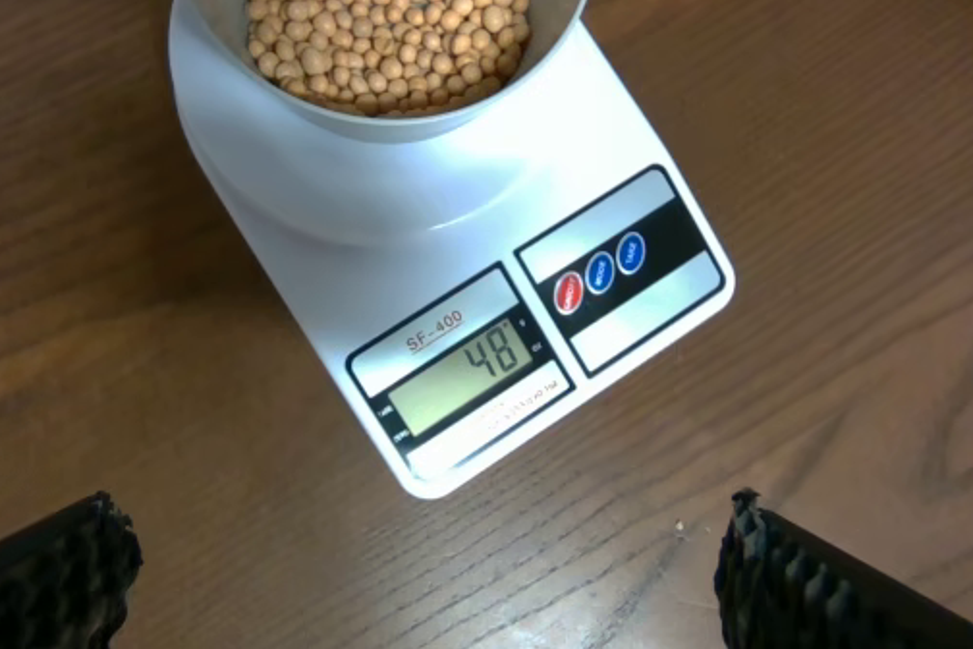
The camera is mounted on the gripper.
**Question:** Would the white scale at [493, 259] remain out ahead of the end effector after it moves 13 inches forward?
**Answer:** No.

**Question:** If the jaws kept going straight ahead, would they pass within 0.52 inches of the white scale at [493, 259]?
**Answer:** No.

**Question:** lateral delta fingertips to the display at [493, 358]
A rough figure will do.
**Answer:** 1 inch to the right to line up with the display at [493, 358].

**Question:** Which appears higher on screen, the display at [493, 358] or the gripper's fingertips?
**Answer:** The display at [493, 358] is higher in the picture.

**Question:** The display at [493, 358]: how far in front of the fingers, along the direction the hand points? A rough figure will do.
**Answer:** The display at [493, 358] is 5 inches ahead.

